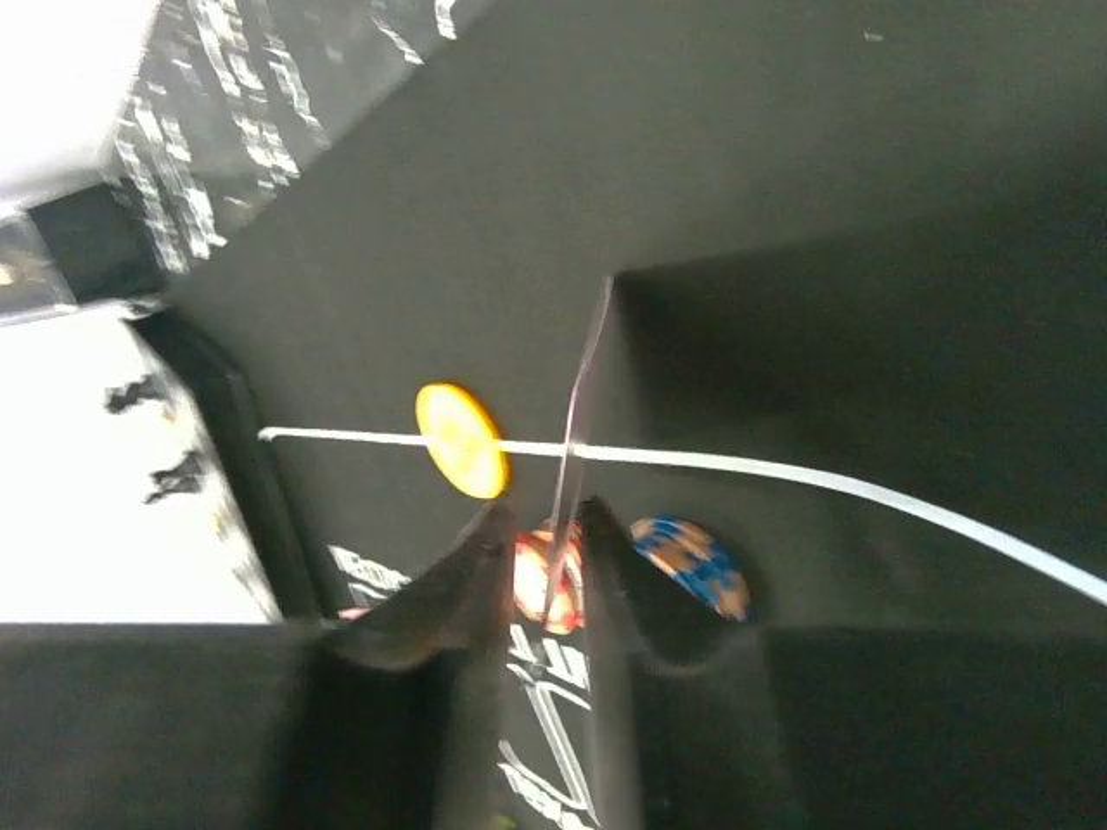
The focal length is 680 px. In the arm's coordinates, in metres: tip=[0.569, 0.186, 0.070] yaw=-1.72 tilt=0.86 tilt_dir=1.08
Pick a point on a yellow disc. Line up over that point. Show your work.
Yellow disc: pixel (467, 453)
Going straight down, the gripper lands at: (687, 426)
Gap right in the image ~ -0.097 m
Gap up in the image ~ -0.062 m
Image right, in the arm's axes = (cos(yaw), sin(yaw)) = (cos(-1.72), sin(-1.72)) = (-0.149, -0.989)
Image up, in the arm's axes = (-sin(yaw), cos(yaw)) = (0.989, -0.149)
Move = gap right * image right + gap up * image up = -0.097 * (-0.149, -0.989) + (-0.062) * (0.989, -0.149) = (-0.047, 0.105) m
Target = tip + move = (0.569, 0.186) + (-0.047, 0.105) = (0.522, 0.291) m
Distance to move = sqrt((-0.047)**2 + 0.105**2) = 0.115 m
Lined up before the move (within 0.02 m)? 0.115 >= 0.02, so no
